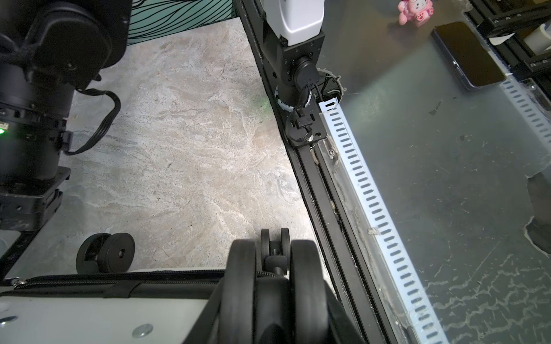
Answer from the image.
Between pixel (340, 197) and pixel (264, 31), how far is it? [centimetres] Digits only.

26.0

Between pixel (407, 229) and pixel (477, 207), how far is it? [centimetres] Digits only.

12.7

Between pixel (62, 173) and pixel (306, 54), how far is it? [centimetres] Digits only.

29.5

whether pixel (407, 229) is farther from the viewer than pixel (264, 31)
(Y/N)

Y

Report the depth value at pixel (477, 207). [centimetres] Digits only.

31.9

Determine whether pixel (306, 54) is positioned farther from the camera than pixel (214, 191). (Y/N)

N

